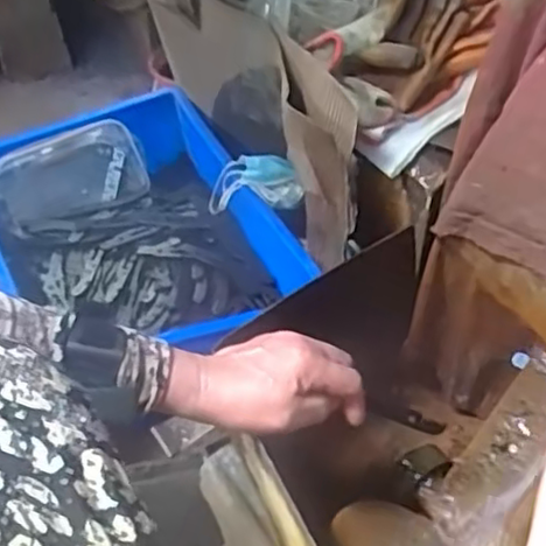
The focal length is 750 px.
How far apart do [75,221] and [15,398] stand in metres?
0.66

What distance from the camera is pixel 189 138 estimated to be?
0.97m

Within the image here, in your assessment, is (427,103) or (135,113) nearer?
(427,103)

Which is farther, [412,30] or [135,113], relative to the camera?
[135,113]

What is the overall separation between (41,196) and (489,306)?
586 mm

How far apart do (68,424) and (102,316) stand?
0.21 m

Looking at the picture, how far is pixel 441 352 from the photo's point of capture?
71.0cm

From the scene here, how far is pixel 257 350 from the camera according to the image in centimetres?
53.4

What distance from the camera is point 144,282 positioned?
0.88m

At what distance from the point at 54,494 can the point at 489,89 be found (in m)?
0.51

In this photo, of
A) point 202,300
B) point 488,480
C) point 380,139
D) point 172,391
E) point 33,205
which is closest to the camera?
point 172,391

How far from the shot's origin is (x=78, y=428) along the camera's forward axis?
0.991 feet

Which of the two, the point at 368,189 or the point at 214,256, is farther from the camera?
the point at 214,256

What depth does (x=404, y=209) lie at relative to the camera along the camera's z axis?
727 mm

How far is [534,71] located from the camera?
1.793ft

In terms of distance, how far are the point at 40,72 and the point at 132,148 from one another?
4.885ft

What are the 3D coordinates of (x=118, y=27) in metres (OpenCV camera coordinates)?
(-0.458, -0.730, 2.317)

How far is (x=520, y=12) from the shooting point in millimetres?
578

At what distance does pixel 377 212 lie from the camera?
0.77 metres

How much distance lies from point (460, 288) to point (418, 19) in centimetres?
27.7

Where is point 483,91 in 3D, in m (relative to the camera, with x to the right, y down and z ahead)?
(0.180, -0.155, 0.638)

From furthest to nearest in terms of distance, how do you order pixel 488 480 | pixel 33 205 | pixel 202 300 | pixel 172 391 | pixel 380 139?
1. pixel 33 205
2. pixel 202 300
3. pixel 380 139
4. pixel 488 480
5. pixel 172 391

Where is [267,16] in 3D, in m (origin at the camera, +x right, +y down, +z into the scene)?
(-0.004, -0.241, 0.724)
